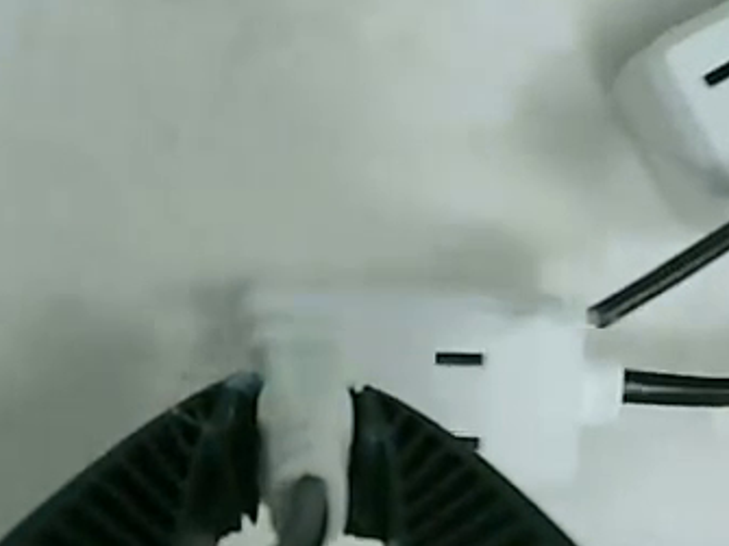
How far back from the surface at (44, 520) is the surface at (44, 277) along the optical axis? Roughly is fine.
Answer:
Around 55 millimetres.
